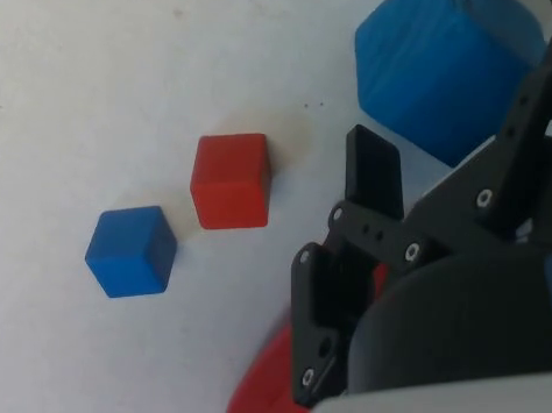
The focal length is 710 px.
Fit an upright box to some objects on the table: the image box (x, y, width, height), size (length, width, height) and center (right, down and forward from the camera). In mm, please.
1. small red cube: [191, 134, 80, 95], [30, 27, 30], [-16, -12, 307] mm

